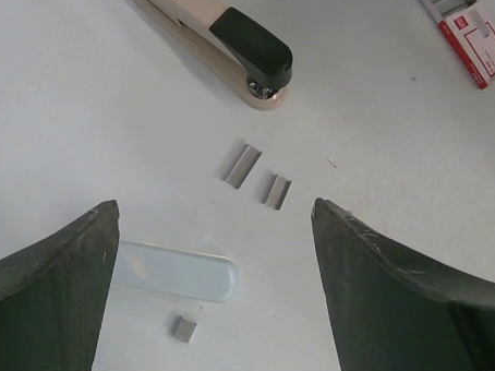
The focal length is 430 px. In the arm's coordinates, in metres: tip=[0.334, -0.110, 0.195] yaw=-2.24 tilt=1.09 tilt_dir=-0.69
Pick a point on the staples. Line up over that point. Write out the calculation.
Staples: pixel (242, 165)
Spot straight below the gripper: (207, 227)
Offset right in the picture ≈ 0.028 m
Offset up in the picture ≈ 0.048 m
Picture right, in the arm's axes = (cos(yaw), sin(yaw)) = (cos(-2.24), sin(-2.24)) = (-0.620, -0.784)
Picture up, in the arm's axes = (-sin(yaw), cos(yaw)) = (0.784, -0.620)
Move = offset right · picture right + offset up · picture up = 0.028 · (-0.620, -0.784) + 0.048 · (0.784, -0.620) = (0.020, -0.052) m
New position = tip + move = (0.334, -0.110) + (0.020, -0.052) = (0.354, -0.162) m
Distance to move = √(0.020² + (-0.052)²) = 0.056 m
Lined up before the move (within 0.02 m)? 0.056 ≥ 0.02, so no
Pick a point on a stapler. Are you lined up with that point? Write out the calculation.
Stapler: pixel (215, 37)
Spot straight below the gripper: (207, 227)
Offset right in the picture ≈ 0.005 m
Offset up in the picture ≈ 0.132 m
Picture right, in the arm's axes = (cos(yaw), sin(yaw)) = (cos(-2.24), sin(-2.24)) = (-0.620, -0.784)
Picture up, in the arm's axes = (-sin(yaw), cos(yaw)) = (0.784, -0.620)
Move = offset right · picture right + offset up · picture up = 0.005 · (-0.620, -0.784) + 0.132 · (0.784, -0.620) = (0.100, -0.086) m
New position = tip + move = (0.334, -0.110) + (0.100, -0.086) = (0.434, -0.196) m
Distance to move = √(0.100² + (-0.086)²) = 0.132 m
Lined up (within 0.02 m)? 0.132 ≥ 0.02, so no
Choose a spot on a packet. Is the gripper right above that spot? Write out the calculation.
Packet: pixel (477, 48)
Spot straight below the gripper: (207, 227)
Offset right in the picture ≈ 0.235 m
Offset up in the picture ≈ 0.151 m
Picture right, in the arm's axes = (cos(yaw), sin(yaw)) = (cos(-2.24), sin(-2.24)) = (-0.620, -0.784)
Picture up, in the arm's axes = (-sin(yaw), cos(yaw)) = (0.784, -0.620)
Move = offset right · picture right + offset up · picture up = 0.235 · (-0.620, -0.784) + 0.151 · (0.784, -0.620) = (-0.027, -0.278) m
New position = tip + move = (0.334, -0.110) + (-0.027, -0.278) = (0.307, -0.388) m
Distance to move = √((-0.027)² + (-0.278)²) = 0.279 m
Lined up (within 0.02 m)? 0.279 ≥ 0.02, so no
